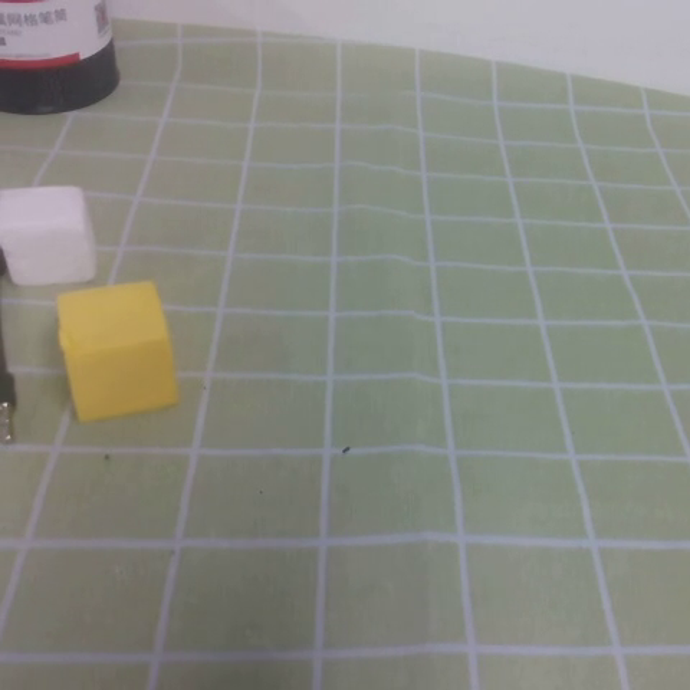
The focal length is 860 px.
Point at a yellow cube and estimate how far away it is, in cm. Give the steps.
Location: (117, 350)
Opposite edges: (104, 286), (130, 415)
Span in the image = sqrt((130 - 104)**2 + (415 - 286)**2) = 132 px
Physical span ~ 4.9 cm
Depth = focal length * physical span / span in the image = 860 * 4.9 / 132 = 31.9 cm
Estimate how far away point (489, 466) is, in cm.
33.7
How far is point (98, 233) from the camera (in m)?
0.412
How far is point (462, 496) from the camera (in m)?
0.324
